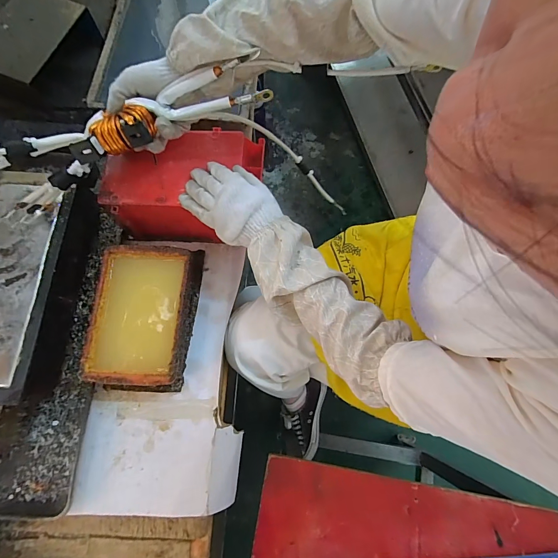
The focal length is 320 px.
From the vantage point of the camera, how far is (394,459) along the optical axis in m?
0.933

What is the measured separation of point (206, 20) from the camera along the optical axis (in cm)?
35.9

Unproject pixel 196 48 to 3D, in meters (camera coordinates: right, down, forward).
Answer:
(-0.095, -0.267, 0.369)

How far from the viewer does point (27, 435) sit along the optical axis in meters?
0.471

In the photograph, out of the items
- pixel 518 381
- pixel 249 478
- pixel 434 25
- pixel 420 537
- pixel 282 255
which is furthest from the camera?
pixel 249 478

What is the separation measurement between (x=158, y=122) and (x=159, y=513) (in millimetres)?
532

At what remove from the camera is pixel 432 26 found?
0.902 ft

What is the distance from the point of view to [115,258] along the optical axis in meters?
0.489

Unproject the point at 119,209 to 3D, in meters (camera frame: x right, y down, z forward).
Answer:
(-0.235, -0.102, 0.469)

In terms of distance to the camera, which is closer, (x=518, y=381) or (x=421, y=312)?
(x=518, y=381)

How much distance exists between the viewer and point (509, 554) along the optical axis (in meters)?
0.500

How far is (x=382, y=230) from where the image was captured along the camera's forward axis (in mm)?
541

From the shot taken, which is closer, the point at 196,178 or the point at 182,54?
the point at 182,54

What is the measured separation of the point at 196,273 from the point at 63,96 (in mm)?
470

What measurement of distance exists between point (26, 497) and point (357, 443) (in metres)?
0.800

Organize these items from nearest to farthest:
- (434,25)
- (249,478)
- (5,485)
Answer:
(434,25), (5,485), (249,478)

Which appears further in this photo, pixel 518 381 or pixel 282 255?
pixel 282 255

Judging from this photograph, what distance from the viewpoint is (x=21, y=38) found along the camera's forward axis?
595 mm

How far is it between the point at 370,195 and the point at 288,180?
392 millimetres

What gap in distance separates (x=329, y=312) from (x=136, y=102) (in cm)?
36.1

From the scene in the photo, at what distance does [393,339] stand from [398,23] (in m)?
0.317

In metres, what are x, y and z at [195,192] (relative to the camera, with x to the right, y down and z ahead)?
(-0.116, -0.121, 0.444)

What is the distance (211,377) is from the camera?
49.6 centimetres
